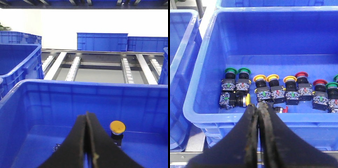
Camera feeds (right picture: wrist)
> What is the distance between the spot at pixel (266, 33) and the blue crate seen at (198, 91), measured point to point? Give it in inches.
11.3 in
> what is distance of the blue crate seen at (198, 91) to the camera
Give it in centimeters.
30.3 cm
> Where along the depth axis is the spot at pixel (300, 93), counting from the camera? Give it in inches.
17.5 in
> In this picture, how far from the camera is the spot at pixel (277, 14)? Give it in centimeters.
45.2 cm
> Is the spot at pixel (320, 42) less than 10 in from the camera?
Nope
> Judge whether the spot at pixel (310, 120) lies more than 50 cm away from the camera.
Nope
